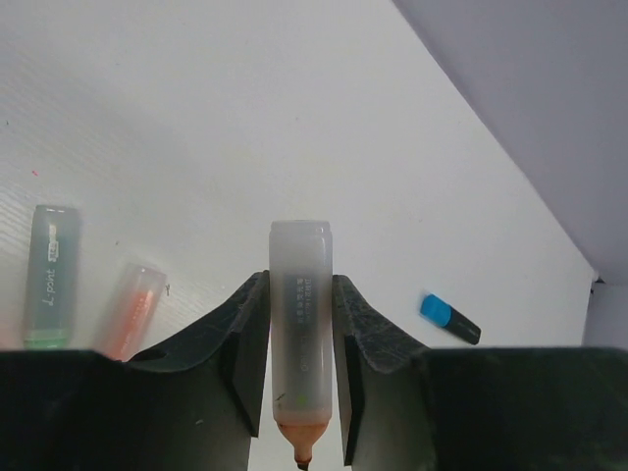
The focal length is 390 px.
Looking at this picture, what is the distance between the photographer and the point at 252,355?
0.100 metres

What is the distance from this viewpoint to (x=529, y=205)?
58.1 cm

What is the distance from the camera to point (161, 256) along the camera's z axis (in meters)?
0.268

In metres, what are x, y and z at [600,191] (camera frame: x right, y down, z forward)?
(0.406, -0.070, 0.544)

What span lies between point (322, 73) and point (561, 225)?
1.676 ft

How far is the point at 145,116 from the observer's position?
0.268 metres

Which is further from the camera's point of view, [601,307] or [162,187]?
[601,307]

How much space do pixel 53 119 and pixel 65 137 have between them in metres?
0.012

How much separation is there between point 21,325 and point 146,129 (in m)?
0.146

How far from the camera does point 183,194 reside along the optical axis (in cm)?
28.0

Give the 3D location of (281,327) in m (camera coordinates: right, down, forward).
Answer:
(-0.013, 0.033, 0.145)

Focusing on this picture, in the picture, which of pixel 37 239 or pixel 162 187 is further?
pixel 162 187

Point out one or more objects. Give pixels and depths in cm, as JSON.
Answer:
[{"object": "blue cap", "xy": [435, 310], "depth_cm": 41.3}, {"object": "frosted highlighter", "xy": [300, 335], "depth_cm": 14.4}, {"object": "table", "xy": [195, 118], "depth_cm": 28.9}, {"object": "green-tinted pen", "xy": [49, 275], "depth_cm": 22.0}, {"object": "pinkish pen", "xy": [132, 308], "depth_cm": 24.9}, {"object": "black pen", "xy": [464, 330], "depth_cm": 44.3}]

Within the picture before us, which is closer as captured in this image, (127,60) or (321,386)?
(321,386)

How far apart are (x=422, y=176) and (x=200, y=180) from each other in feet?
0.846

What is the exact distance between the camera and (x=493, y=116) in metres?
0.509

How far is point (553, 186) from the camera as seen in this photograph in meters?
0.574

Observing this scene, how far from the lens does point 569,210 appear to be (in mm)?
605
